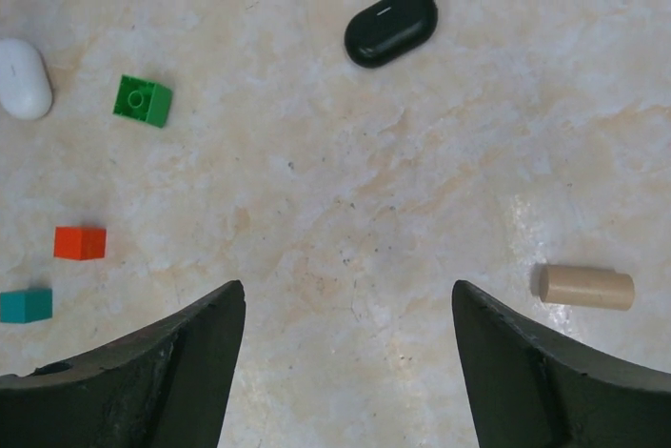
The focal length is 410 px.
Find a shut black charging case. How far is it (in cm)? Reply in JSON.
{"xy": [390, 30], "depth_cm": 27.5}
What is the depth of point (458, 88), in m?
0.29
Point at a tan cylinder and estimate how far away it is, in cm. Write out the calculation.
Position in the image: (586, 286)
Edges: (583, 306), (587, 267)
Apparent size = √((587 - 583)² + (306 - 267)²) = 39 px
Real size ≈ 2.5 cm
Depth = focal length × real size / apparent size = 410 × 2.5 / 39 = 26.3 cm
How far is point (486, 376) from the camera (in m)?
0.11
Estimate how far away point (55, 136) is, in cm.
35.1
